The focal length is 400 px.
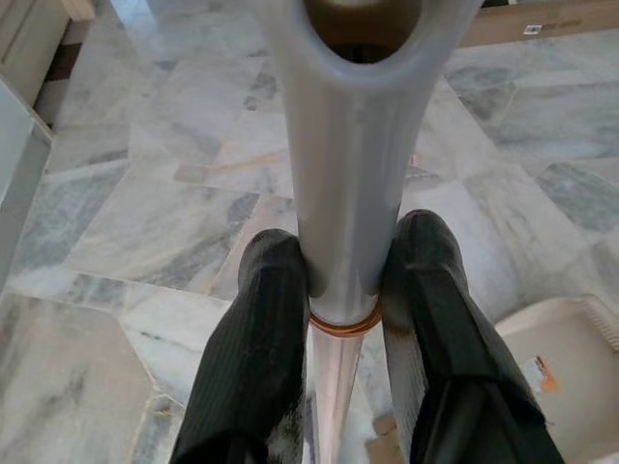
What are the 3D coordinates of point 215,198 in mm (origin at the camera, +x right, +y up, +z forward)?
(-251, 81, 1011)

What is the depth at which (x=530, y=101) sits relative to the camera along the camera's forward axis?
111.8cm

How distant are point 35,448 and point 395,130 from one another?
3.123ft

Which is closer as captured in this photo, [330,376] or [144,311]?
[330,376]

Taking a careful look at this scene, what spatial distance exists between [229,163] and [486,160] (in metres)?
0.678

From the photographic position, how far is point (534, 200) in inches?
37.08

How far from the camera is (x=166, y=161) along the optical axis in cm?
109.0

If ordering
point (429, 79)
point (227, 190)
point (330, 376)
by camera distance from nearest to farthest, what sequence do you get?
point (429, 79) < point (330, 376) < point (227, 190)

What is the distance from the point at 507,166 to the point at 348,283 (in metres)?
1.051

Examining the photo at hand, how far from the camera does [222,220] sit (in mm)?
972

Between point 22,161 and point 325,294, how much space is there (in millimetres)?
1226

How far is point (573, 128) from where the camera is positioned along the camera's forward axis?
1.054 metres

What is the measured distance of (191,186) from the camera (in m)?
1.038

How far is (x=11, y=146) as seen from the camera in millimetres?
998

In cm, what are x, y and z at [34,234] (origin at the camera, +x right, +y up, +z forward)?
(-70.6, -1.1, 99.0)

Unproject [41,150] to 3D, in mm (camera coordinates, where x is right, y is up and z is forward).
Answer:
(-768, 226, 1104)

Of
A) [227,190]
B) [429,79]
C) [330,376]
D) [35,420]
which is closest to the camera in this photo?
[429,79]

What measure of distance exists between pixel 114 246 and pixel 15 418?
1.281 feet

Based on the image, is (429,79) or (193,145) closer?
(429,79)

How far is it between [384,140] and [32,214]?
121.7cm

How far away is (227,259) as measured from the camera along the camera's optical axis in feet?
2.999

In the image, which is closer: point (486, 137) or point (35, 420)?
point (35, 420)

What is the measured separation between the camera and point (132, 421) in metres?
0.741
